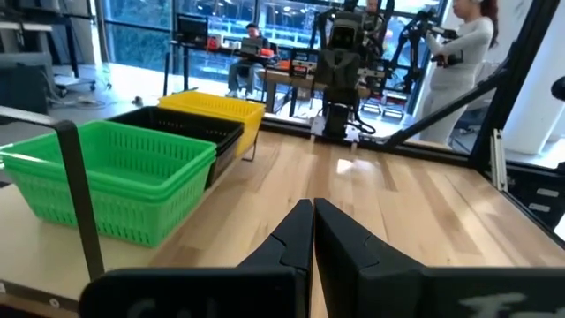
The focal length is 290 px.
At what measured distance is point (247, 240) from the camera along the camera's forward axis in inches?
13.99

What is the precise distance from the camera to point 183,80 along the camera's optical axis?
14.173ft

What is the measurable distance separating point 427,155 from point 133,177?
2.189ft

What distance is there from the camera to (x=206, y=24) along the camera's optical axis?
12.899 feet

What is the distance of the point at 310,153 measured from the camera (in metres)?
0.660

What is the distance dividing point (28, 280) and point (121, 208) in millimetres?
78

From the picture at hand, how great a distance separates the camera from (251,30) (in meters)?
3.585

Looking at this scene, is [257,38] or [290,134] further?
[257,38]

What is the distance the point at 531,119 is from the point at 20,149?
15.694 ft

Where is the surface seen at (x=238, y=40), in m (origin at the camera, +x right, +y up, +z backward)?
(-0.632, 1.655, -3.878)

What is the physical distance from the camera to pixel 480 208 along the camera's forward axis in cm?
51.8

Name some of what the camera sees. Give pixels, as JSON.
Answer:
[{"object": "person", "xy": [466, 51]}]

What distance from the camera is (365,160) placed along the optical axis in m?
0.666

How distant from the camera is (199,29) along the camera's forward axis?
397.8 centimetres

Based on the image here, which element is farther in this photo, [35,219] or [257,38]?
[257,38]

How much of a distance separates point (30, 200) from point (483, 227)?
0.590 meters

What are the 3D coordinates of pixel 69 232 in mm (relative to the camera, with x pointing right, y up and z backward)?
(-198, -65, -260)

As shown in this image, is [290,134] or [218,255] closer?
[218,255]
